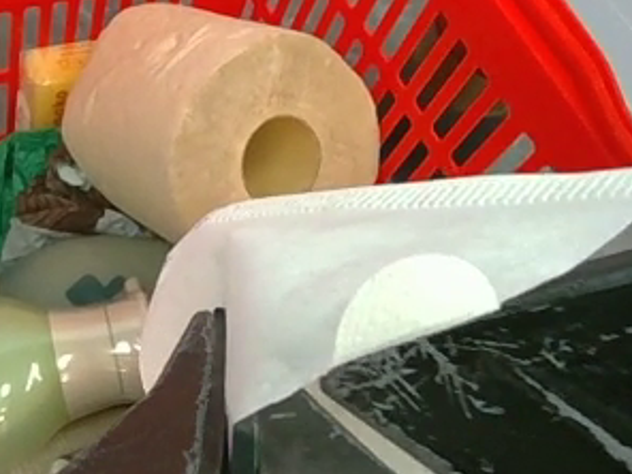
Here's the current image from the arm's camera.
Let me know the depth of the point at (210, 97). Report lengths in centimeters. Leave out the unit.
36.5
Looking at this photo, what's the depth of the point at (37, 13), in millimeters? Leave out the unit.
453
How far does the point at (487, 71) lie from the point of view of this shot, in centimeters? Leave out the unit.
36.7
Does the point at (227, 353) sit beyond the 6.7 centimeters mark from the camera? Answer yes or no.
yes
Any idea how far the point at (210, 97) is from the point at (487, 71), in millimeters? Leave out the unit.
110
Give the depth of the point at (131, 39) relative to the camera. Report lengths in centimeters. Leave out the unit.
41.6
